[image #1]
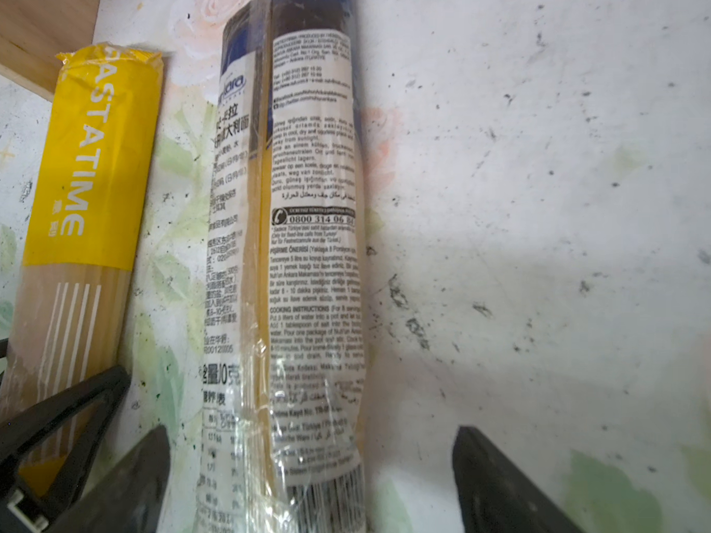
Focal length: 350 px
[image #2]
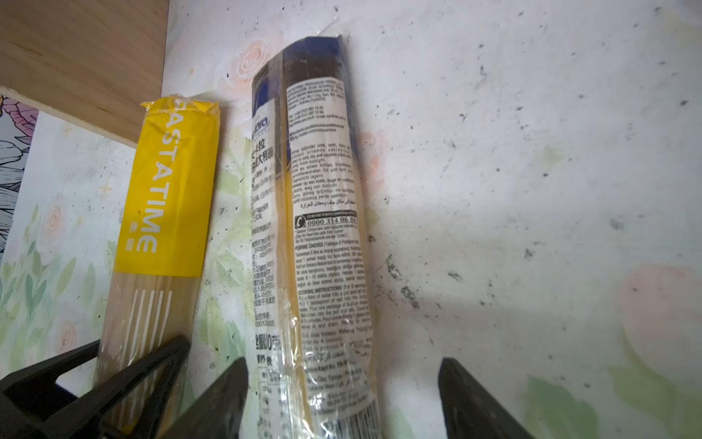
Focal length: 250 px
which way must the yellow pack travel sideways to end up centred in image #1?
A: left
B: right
B
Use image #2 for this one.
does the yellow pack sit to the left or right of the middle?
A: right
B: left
B
